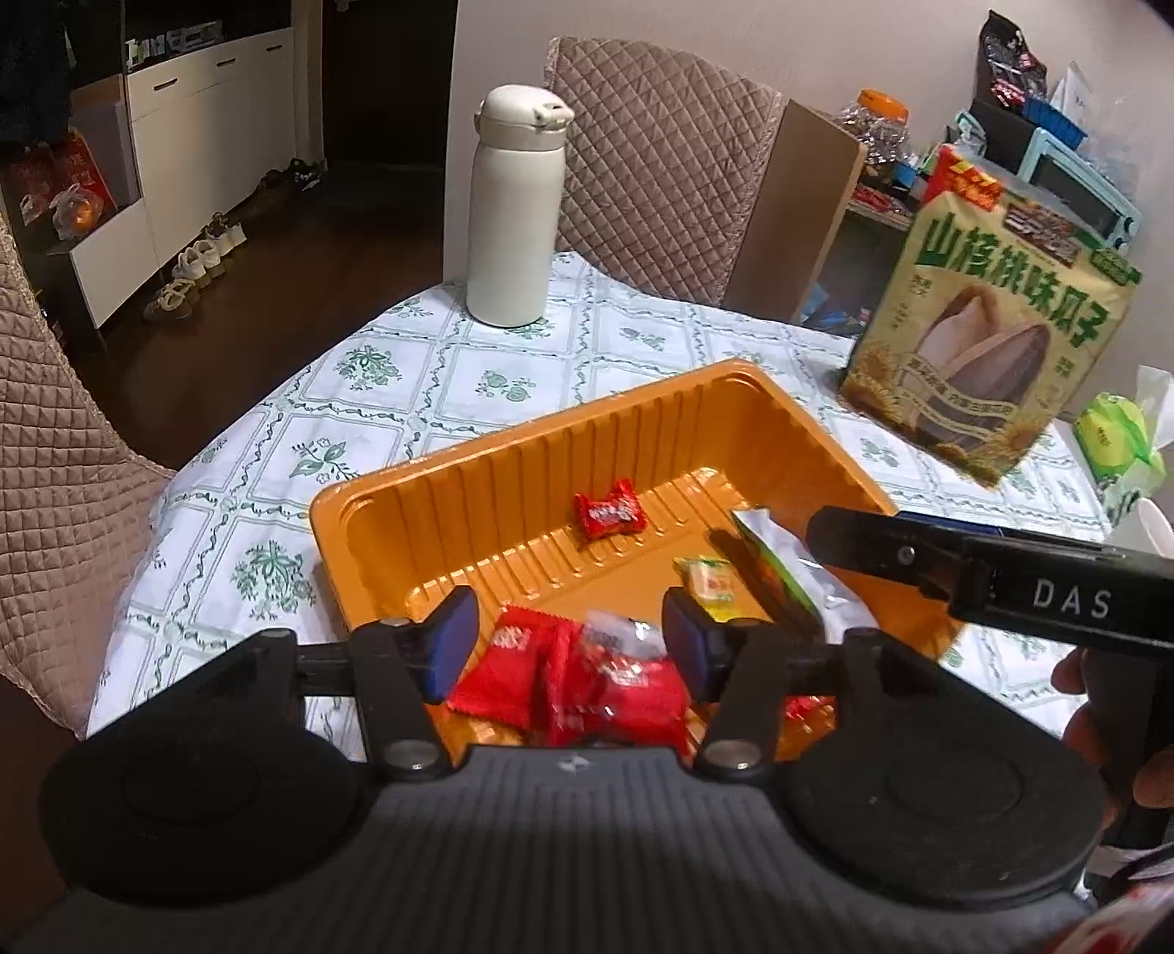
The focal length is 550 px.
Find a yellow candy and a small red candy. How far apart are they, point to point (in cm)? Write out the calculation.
Yellow candy: pixel (709, 578), depth ≈ 28.3 cm
Small red candy: pixel (610, 514), depth ≈ 29.4 cm
Offset in the image plane ≈ 6.3 cm
Depth offset = 29.4 − 28.3 = 1.1 cm
Straight-line distance = √(offset in the image plane² + depth offset²) = √(6.3² + 1.1²) = 6.4 cm
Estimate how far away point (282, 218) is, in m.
2.040
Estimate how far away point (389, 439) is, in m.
0.330
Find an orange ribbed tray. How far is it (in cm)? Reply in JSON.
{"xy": [514, 441], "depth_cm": 25.8}
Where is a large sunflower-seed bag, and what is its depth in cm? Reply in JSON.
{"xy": [991, 338], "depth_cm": 31.3}
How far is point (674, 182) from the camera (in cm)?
91.2
